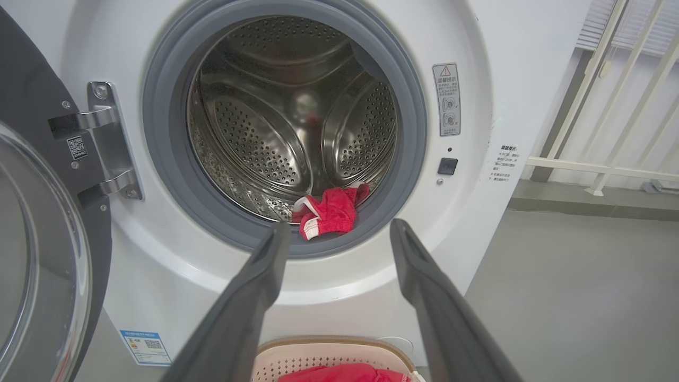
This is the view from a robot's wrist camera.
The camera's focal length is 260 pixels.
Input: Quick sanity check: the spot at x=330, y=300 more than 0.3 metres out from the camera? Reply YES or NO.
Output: YES
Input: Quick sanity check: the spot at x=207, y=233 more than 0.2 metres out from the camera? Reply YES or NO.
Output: YES
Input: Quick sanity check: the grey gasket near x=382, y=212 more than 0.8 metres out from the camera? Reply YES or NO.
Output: NO
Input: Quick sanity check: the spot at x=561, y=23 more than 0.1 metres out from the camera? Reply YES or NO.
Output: YES
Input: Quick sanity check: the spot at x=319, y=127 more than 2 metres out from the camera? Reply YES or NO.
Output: NO
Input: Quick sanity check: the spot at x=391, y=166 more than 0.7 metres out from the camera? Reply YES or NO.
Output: NO
